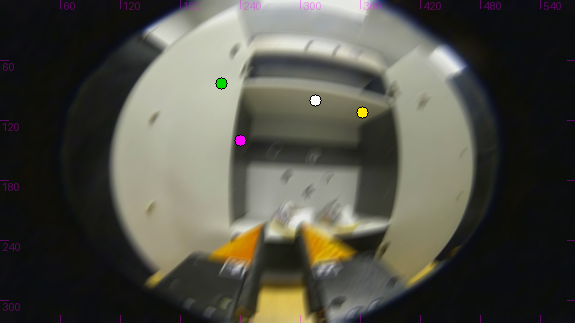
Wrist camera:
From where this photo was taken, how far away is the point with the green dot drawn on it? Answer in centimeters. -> 21.5 centimetres
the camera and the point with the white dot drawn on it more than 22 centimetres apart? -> Yes
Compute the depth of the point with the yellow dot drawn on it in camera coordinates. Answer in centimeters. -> 44.3 centimetres
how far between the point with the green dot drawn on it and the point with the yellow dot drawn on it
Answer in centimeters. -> 46.2 centimetres
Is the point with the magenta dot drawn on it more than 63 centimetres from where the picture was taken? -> No
